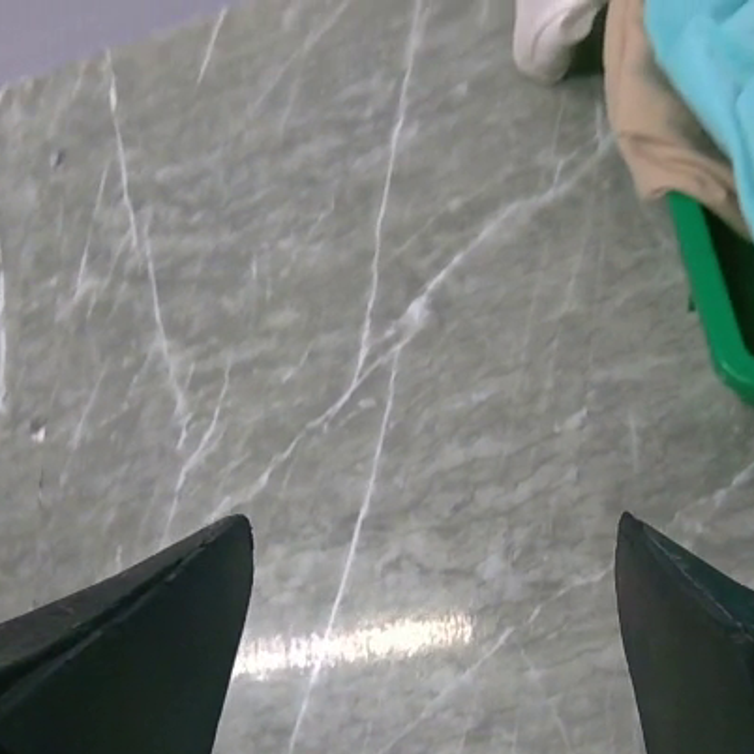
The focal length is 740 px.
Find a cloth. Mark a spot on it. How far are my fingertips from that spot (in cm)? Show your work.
Where the fingertips would meet: pixel (428, 538), depth ≈ 14.9 cm
Cloth: pixel (668, 150), depth ≈ 29.5 cm
Forward = object depth - fingertip depth = 29.5 - 14.9 = 14.6 cm
Right of the fingertips ≈ 9.1 cm
Down from the fingertips ≈ -13.7 cm
Straight-line distance = sqrt(forward^2 + right^2 + down^2) = sqrt(14.6^2 + 9.1^2 + (-13.7)^2) = 22.0 cm
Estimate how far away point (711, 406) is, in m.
0.334
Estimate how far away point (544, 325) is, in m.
0.367
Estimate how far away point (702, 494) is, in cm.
32.3
